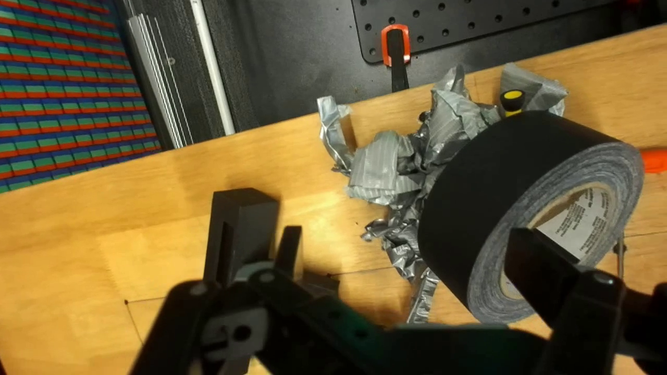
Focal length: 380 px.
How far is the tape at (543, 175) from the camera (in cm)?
20.3
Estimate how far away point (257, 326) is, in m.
0.115
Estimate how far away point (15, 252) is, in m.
0.447
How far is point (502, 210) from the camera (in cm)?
18.9
